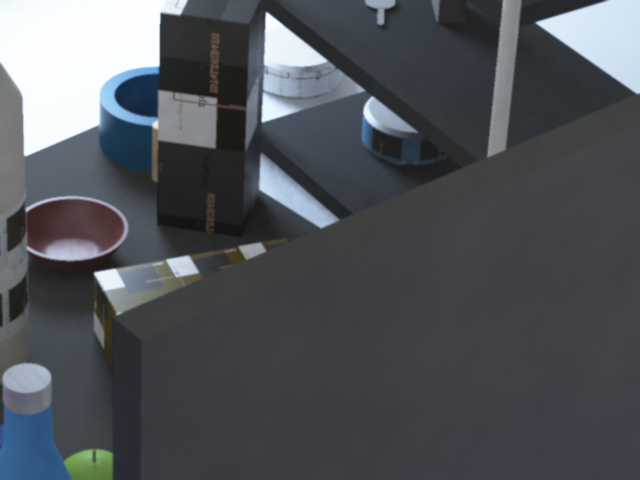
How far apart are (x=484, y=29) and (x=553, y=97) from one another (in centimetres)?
11.9

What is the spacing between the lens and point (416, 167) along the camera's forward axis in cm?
214.0

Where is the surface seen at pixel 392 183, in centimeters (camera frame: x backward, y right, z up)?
(-211.7, 6.3, 4.9)

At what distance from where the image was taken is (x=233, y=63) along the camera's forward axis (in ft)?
6.477

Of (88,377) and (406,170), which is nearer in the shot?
(88,377)

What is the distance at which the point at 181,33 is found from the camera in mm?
1968

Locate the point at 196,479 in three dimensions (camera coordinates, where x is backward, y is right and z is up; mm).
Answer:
(-1035, -52, -101)

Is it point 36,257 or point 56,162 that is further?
point 56,162

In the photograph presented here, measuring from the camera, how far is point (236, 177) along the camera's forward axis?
80.10 inches

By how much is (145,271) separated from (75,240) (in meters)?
0.147

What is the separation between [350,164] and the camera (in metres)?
2.139

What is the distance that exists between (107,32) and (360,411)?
130.8 centimetres

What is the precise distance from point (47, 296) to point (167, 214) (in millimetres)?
142

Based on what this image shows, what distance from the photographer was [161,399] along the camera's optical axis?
0.995 m

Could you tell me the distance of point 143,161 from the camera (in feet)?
7.023

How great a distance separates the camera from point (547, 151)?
3.618 feet

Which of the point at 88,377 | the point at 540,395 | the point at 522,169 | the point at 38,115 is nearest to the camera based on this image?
the point at 522,169
